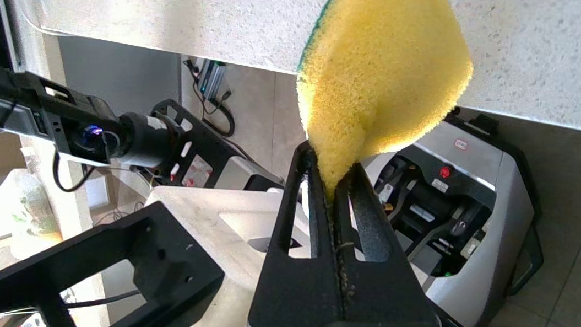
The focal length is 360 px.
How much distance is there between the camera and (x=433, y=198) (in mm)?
991

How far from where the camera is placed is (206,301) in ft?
0.804

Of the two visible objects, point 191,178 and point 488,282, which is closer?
point 191,178

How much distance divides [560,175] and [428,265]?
1.477 ft

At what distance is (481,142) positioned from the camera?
33.76 inches

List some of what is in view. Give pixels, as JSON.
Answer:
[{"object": "yellow sponge", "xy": [384, 71]}]

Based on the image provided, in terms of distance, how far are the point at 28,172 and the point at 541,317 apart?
6.345ft

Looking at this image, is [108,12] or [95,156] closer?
[95,156]

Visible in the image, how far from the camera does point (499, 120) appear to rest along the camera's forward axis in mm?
1030

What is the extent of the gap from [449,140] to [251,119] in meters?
1.044

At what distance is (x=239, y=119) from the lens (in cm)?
180.3

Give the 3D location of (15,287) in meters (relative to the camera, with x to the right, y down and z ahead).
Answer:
(-0.174, 0.078, 0.221)

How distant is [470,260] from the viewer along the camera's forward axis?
3.038 ft

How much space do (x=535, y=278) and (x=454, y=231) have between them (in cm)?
28.2

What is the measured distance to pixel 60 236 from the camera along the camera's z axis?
138.4 centimetres

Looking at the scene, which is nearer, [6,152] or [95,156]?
[95,156]

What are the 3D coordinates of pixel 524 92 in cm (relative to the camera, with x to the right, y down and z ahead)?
(17.8, -5.4, 26.6)

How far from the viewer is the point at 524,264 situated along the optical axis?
2.920 ft
